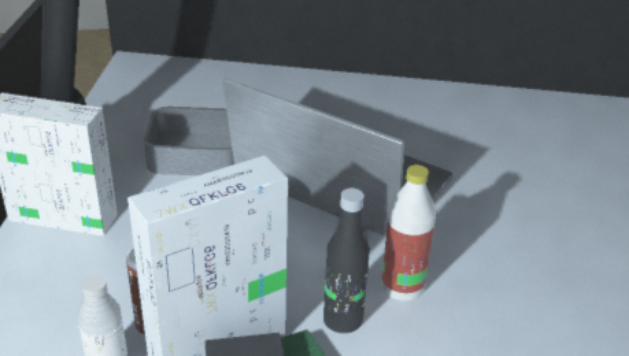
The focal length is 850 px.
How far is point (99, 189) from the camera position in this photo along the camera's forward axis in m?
1.351

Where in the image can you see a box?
(210,263)

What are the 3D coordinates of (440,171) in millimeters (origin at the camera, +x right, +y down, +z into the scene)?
(233, -11, 1559)

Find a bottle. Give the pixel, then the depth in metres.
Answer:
(409, 237), 1.220 metres

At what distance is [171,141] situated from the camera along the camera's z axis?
5.332ft

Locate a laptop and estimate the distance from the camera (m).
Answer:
[322, 154], 1.377 m

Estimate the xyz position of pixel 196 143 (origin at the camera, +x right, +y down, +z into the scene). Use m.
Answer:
(-0.224, -0.066, 1.624)

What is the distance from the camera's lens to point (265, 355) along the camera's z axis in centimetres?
108.6

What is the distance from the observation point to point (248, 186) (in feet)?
3.381

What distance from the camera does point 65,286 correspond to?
4.247ft

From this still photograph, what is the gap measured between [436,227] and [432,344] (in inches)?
10.83

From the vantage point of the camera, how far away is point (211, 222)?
40.12 inches

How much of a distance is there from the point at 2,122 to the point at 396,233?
24.35 inches

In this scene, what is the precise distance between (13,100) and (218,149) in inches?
13.92

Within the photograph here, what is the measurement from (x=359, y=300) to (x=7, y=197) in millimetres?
609

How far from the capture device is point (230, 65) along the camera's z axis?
1889 mm

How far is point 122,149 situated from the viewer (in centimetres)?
160.2
